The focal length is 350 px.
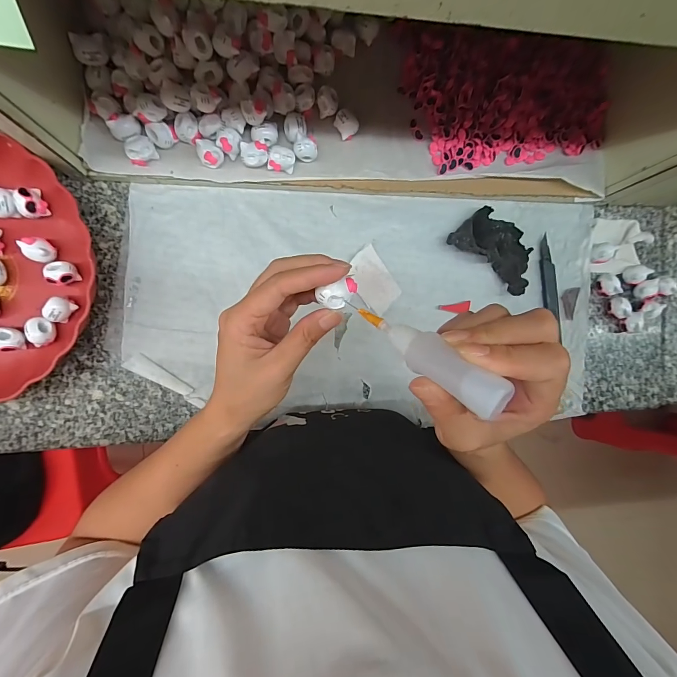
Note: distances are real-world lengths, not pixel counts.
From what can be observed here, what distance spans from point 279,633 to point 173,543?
7.9cm

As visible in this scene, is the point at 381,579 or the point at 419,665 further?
the point at 381,579

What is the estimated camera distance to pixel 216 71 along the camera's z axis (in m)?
0.306

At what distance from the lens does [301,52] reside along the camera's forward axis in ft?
1.079

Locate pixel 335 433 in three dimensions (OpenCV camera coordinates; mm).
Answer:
(-3, 79, 287)

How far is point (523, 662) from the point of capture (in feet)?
0.529

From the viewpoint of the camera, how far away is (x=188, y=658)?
154 mm

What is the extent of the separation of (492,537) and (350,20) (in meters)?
0.466

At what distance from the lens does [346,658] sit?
14.9 cm

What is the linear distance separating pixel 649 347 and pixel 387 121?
41.5 cm

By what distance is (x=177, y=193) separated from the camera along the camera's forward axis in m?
0.349

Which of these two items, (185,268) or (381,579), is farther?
(185,268)

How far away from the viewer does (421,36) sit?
0.351 meters

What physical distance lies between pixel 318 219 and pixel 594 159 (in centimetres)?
31.3

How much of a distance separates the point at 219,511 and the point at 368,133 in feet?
1.198

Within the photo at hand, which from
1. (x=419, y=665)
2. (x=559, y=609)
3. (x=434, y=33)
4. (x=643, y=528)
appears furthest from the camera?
(x=643, y=528)

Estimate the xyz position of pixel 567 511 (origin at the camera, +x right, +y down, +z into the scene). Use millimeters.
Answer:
(1117, 845, 1688)

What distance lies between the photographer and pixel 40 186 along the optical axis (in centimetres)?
32.7

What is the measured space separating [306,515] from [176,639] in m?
0.080

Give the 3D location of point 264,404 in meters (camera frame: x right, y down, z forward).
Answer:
(-0.047, 0.041, 0.217)

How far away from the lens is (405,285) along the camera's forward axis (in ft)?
1.261

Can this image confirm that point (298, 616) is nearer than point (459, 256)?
Yes

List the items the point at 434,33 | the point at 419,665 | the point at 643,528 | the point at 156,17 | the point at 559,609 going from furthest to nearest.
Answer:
1. the point at 643,528
2. the point at 434,33
3. the point at 156,17
4. the point at 559,609
5. the point at 419,665
